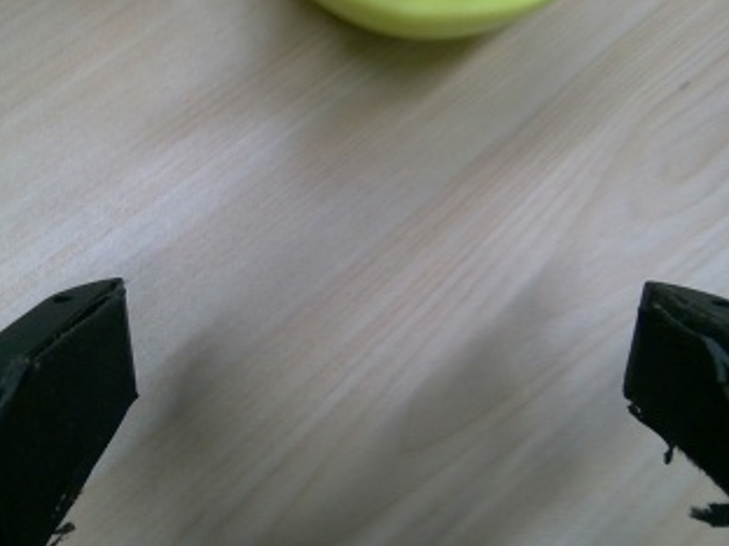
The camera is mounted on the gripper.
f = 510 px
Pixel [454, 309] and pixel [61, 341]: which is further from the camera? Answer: pixel [454, 309]
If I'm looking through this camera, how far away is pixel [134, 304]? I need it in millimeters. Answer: about 110 mm
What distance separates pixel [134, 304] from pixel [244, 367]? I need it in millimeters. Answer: about 29 mm
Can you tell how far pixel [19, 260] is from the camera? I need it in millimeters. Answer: about 108 mm
